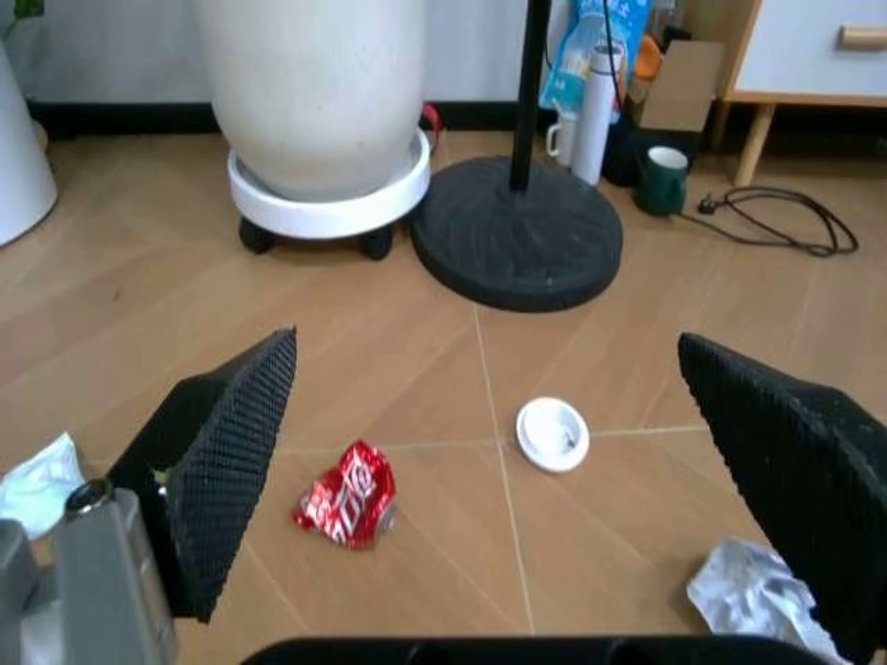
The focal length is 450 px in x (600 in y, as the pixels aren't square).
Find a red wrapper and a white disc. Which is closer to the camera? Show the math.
Red wrapper: at (347, 509), depth ≈ 49.0 cm
White disc: at (555, 431), depth ≈ 58.6 cm
Comparison: 49.0 < 58.6
Answer: red wrapper
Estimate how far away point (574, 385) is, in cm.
65.8
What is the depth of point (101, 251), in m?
0.847
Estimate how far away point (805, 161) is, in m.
1.169
